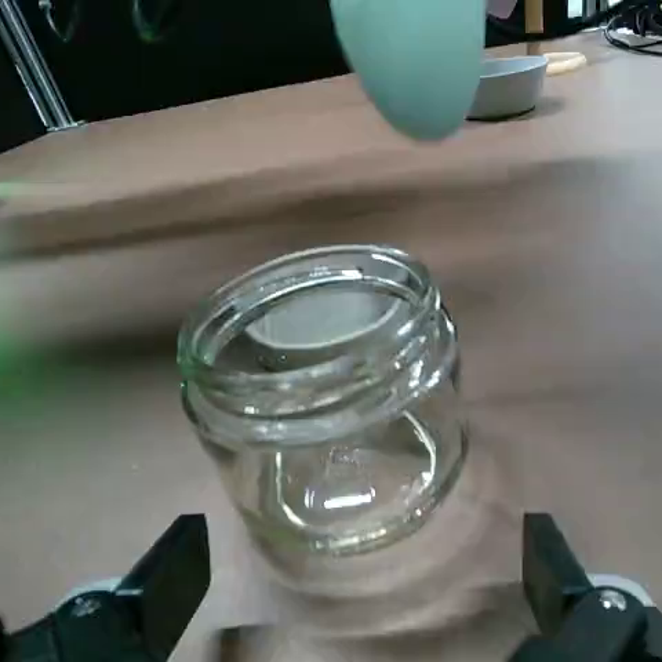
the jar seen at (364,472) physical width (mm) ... 80
